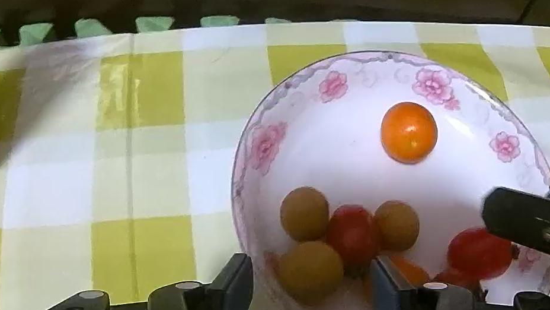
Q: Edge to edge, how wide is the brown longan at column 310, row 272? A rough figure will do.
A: Roughly 0.03 m.
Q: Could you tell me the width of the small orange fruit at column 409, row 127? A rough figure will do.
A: Roughly 0.03 m.
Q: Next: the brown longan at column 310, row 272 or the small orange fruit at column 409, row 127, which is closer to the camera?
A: The brown longan.
